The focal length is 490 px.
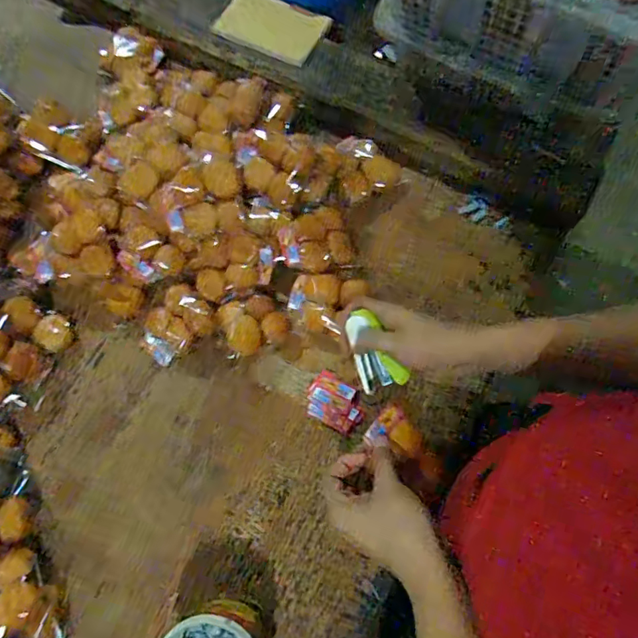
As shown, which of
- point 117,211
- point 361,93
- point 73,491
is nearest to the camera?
point 73,491

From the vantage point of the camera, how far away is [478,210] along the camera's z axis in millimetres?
755

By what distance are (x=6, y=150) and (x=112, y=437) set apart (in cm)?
44.5

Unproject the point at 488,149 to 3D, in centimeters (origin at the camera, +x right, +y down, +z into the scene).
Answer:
(25.2, -25.2, 73.7)

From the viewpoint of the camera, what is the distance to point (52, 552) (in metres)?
0.60

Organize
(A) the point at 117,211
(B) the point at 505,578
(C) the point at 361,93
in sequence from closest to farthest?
1. (B) the point at 505,578
2. (A) the point at 117,211
3. (C) the point at 361,93

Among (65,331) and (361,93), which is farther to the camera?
(361,93)

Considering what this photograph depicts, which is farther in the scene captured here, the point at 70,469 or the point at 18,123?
the point at 18,123

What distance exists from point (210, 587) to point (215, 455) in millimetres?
154

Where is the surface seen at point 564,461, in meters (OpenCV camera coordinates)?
(0.203, 0.118, 0.408)

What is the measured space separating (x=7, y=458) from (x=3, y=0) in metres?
0.83

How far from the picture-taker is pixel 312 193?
2.387 feet

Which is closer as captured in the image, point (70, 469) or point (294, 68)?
point (70, 469)

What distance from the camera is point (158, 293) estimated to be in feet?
2.26

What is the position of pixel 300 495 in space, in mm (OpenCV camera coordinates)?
(-23, 226, 632)

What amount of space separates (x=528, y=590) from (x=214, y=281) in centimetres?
50.7

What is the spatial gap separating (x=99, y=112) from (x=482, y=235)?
2.180 feet

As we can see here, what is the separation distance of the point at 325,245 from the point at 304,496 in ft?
1.10

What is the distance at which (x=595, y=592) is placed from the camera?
13.95 inches

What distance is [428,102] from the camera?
0.74 meters

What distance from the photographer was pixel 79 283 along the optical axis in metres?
0.70

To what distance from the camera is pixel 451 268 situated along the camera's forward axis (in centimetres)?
72.9

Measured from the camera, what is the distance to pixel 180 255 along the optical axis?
68.8cm
